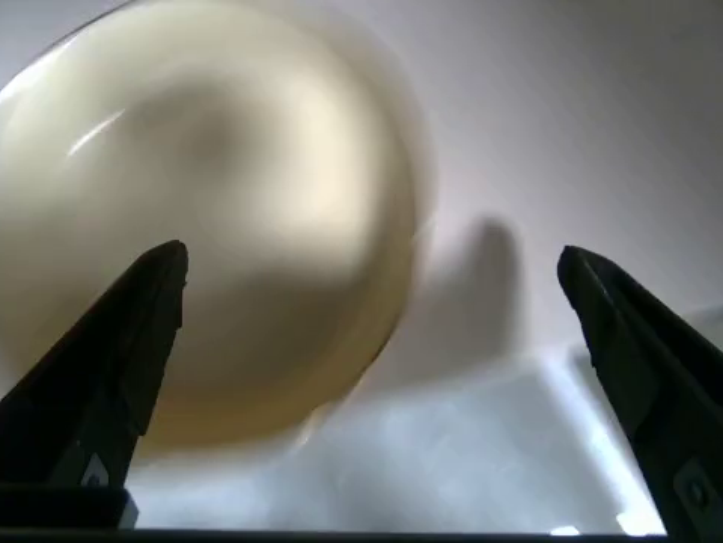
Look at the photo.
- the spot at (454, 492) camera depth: 53 cm
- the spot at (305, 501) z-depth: 54 cm
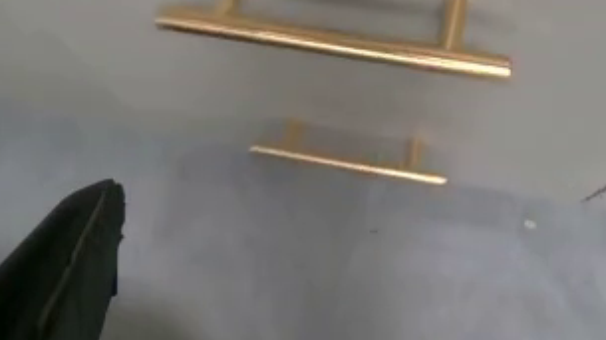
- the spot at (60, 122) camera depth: 73 cm
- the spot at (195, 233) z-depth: 69 cm
